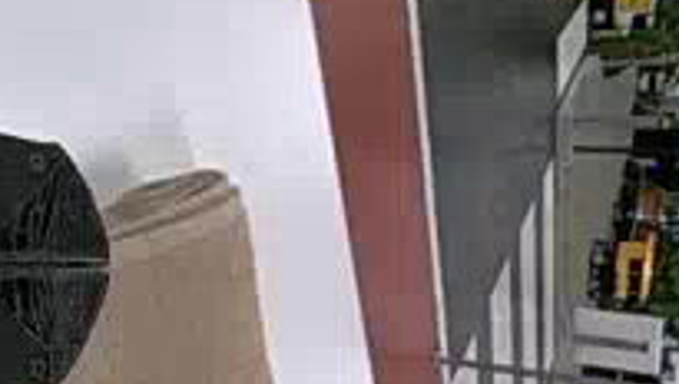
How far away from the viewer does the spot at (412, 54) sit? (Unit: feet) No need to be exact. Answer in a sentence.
It's 11 feet away.
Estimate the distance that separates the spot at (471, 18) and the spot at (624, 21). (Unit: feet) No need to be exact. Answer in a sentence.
My estimate is 17 feet.
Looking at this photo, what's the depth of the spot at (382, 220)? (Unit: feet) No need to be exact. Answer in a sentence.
It's roughly 10 feet from the lens.
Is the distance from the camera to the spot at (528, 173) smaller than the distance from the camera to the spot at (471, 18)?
nope
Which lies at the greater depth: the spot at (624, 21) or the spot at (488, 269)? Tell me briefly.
The spot at (624, 21).
